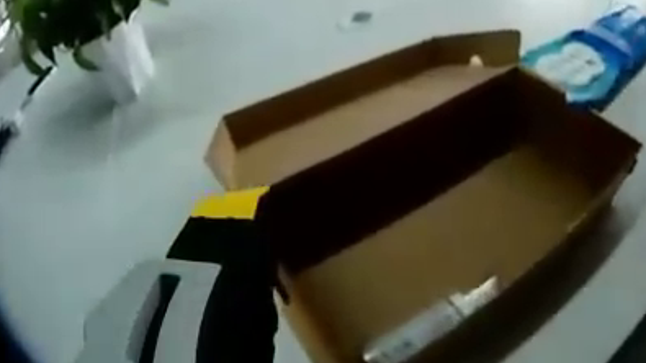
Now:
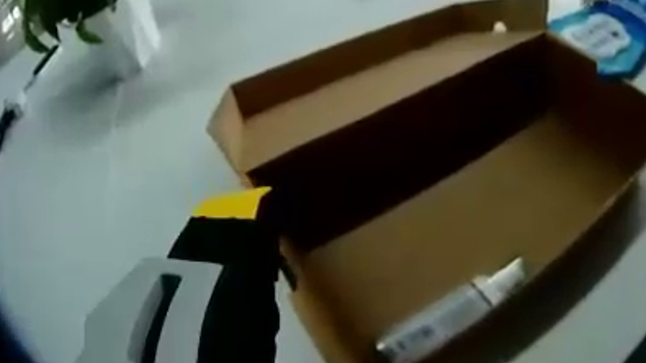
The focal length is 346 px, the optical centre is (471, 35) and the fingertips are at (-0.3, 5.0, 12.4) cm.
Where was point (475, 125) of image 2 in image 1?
[452, 154]
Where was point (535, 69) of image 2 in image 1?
[508, 101]
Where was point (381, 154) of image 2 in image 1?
[365, 182]
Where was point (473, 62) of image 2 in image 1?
[450, 96]
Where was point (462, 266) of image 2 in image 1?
[441, 284]
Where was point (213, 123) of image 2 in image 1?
[208, 153]
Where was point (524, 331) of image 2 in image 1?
[501, 343]
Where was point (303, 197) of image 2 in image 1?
[293, 223]
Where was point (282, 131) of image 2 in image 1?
[273, 161]
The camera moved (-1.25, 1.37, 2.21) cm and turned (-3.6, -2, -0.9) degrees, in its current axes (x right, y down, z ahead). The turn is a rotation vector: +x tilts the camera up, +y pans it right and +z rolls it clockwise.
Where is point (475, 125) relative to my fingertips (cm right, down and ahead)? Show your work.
In image 1: (452, 154)
Lens distortion: too large to triangulate
Depth ≈ 31.7 cm
Right of the camera ≈ 0.4 cm
Down from the camera ≈ 8.4 cm
From the fingertips = (right, down, depth) - fingertips = (0.4, 8.4, 31.7) - (-0.3, 5.0, 12.4) = (0.7, 3.4, 19.3) cm
If I closed now, would that point be between the fingertips? no
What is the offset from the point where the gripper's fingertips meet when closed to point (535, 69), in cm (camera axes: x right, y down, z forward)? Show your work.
In image 1: (508, 101)
Lens distortion: small
Without the rotation = (508, 101) rotated by (3.6, 2, 0.9) degrees = (519, 80)
Disparity in x = 519 - 535 = -16 px
Pixels from centre = 519 - 471 = 48 px
Depth = (focal length * move right - pixels from centre * move ahead) / disparity = (346 * (-1.25) - 48 * 2.21) / (-16) = (-432.5 - 106.08) / (-16) = -538.58 / (-16) = 33.7 cm
Right of the camera = (x - centre x) * depth / focal length = (535 - 471) * 33.7 / 346 = 6.2 cm
Down from the camera = (y - centre y) * depth / focal length = (69 - 35) * 33.7 / 346 = 3.3 cm
From the fingertips = (right, down, depth) - fingertips = (6.2, 3.3, 33.7) - (-0.3, 5.0, 12.4) = (6.5, -1.7, 21.3) cm
If I closed now, would that point be between the fingertips? no
